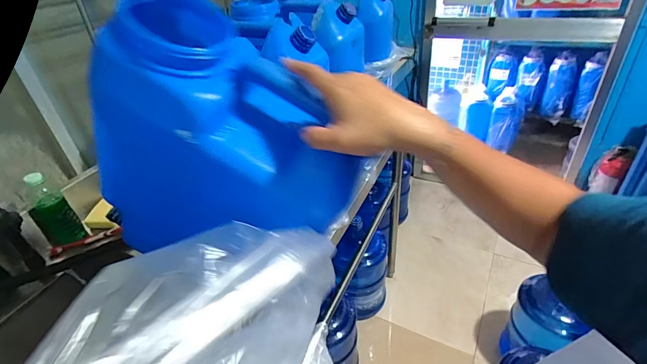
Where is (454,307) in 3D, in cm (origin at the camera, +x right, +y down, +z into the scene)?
(61.4, 58.9, 163.0)

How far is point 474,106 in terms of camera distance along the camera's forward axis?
243.4 centimetres

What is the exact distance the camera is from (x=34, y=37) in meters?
0.88

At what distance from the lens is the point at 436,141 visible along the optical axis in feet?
1.05

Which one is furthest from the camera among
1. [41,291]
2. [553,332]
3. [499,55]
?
[499,55]

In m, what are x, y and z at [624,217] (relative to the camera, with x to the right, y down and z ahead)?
(0.247, 0.029, 0.285)

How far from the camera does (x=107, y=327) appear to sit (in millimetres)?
216

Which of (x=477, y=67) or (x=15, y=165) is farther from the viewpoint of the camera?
(x=477, y=67)

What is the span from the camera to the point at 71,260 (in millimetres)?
756

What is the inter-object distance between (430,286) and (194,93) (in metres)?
1.61

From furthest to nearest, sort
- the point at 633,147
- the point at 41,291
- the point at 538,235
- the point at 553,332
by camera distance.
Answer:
the point at 633,147, the point at 553,332, the point at 41,291, the point at 538,235

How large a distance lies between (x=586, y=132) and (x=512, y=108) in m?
0.66

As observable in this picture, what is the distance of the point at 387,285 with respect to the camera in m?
1.71

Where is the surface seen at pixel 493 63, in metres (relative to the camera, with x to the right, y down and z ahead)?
(1.251, -0.874, 2.563)

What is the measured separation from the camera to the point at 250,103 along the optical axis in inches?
16.15

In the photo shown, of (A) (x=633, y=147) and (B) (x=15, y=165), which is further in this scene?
(A) (x=633, y=147)

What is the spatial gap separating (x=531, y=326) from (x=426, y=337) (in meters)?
0.46

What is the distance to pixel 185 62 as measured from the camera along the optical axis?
35.0cm

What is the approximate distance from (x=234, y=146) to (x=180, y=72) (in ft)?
0.30

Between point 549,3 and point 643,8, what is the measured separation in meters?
0.35

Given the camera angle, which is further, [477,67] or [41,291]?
[477,67]

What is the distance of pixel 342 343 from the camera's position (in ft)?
3.76

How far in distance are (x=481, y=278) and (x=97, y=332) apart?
1769 mm
